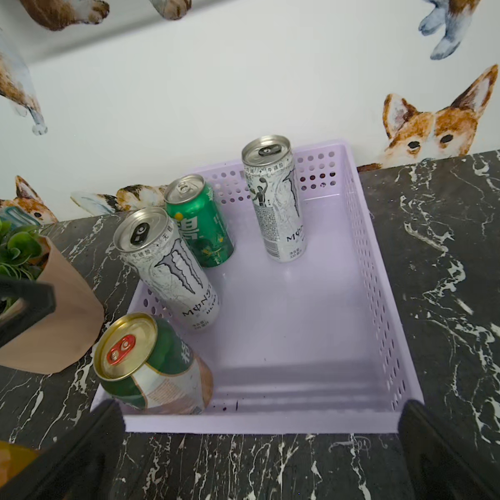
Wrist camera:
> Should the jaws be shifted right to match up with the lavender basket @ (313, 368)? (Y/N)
Y
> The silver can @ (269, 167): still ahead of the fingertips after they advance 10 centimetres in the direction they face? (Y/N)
Y
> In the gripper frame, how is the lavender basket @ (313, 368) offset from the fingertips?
5.2 centimetres to the right; 14.2 centimetres down; 14.8 centimetres forward
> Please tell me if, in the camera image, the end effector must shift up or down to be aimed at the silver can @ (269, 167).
up
